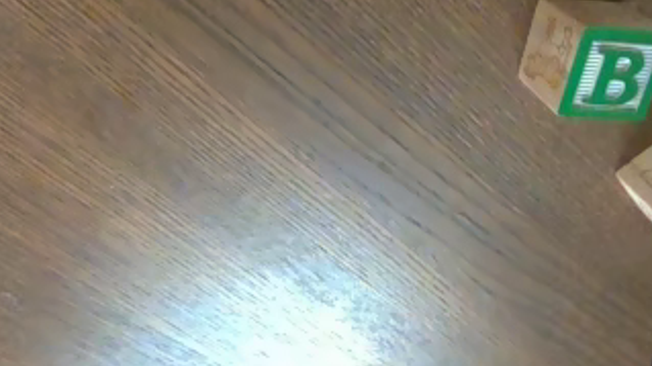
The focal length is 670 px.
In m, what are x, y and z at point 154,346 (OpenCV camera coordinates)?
(-0.071, 0.067, 0.277)

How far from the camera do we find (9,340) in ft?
0.87

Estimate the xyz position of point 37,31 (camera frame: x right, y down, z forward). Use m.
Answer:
(-0.091, -0.047, 0.200)

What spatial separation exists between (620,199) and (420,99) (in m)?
0.10

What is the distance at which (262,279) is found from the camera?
266mm

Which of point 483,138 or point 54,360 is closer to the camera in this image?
point 483,138

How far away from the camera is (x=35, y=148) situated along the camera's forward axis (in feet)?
0.73

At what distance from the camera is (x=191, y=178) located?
237 millimetres

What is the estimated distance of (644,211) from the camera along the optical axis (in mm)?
256

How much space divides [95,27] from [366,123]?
0.10m

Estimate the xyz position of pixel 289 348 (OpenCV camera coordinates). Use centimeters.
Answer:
(-1.6, 6.9, 28.7)

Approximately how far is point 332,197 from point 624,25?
0.11m

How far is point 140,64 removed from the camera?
0.21m

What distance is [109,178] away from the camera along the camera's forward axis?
0.761 ft

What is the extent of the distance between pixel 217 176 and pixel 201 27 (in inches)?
2.21

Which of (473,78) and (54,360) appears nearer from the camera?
(473,78)

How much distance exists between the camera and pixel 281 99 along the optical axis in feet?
0.74

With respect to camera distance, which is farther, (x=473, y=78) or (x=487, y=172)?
(x=487, y=172)

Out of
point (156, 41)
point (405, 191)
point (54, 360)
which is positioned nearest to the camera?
point (156, 41)

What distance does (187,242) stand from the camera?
0.25 meters

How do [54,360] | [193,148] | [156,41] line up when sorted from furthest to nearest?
[54,360] → [193,148] → [156,41]

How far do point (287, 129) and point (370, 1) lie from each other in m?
0.05

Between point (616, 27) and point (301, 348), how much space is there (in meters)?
0.18
